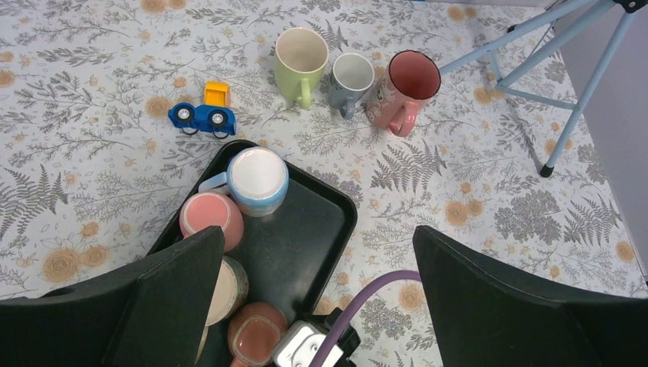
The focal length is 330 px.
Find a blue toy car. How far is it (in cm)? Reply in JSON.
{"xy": [210, 118], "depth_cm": 48.1}
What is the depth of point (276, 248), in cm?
50.5
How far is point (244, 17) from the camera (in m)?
0.607
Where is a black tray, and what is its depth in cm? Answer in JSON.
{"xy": [289, 250], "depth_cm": 50.8}
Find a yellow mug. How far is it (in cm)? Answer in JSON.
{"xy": [300, 47], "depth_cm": 52.4}
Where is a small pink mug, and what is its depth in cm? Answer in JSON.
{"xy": [396, 99], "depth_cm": 50.3}
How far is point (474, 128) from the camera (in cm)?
64.4
